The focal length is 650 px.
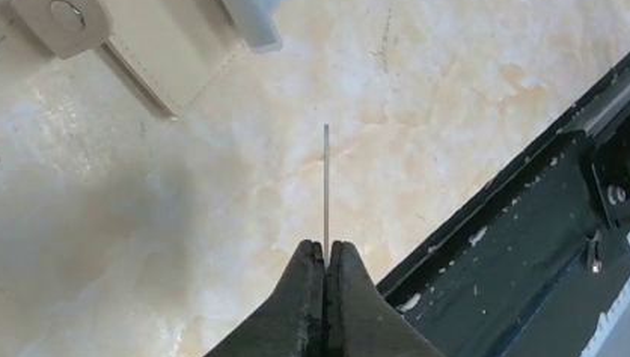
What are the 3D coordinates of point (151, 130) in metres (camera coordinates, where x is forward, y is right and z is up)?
(0.223, -0.056, 0.016)

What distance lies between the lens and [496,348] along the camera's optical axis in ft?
1.135

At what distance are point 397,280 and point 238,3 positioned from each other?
0.152m

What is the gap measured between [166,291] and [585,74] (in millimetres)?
341

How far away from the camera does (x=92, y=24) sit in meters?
0.174

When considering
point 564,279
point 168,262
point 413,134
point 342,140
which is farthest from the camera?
point 564,279

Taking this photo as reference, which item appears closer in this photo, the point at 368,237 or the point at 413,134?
the point at 368,237

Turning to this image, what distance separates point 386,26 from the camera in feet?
1.005

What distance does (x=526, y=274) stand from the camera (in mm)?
372

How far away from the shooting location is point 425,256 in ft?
1.049

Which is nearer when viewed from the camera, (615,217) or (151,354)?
(151,354)

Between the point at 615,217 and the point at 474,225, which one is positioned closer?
the point at 474,225

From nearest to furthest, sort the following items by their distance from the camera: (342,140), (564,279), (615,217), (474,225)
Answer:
(342,140) → (474,225) → (564,279) → (615,217)

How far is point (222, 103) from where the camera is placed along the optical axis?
24.2cm

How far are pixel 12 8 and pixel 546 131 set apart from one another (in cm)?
32.1

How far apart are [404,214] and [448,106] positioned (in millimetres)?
66

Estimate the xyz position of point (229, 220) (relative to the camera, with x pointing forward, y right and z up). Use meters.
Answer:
(0.242, -0.031, -0.016)

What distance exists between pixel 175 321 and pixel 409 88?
0.522ft

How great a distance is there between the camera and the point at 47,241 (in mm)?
198

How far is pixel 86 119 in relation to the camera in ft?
0.681

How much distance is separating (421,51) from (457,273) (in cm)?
11.3

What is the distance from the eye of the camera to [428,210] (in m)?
0.320

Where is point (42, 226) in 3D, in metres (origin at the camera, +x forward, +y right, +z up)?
(0.197, -0.082, -0.014)
